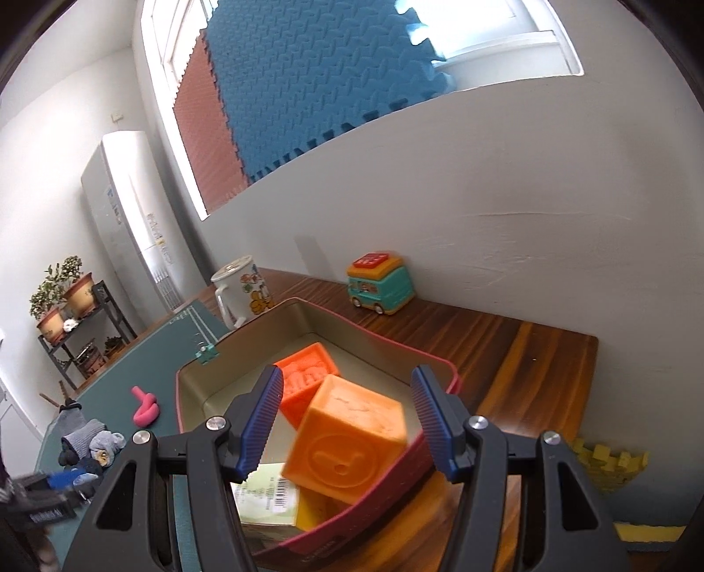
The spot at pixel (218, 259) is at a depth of 49.6 inches.
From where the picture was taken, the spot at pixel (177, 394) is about 8.5 inches away.
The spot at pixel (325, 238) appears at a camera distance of 16.9 inches.
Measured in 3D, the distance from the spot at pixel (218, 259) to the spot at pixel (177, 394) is 46.8 inches.
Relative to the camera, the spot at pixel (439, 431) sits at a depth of 3.0 inches.
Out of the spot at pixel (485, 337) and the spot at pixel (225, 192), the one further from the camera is the spot at pixel (225, 192).
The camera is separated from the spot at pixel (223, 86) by 18.0 inches.
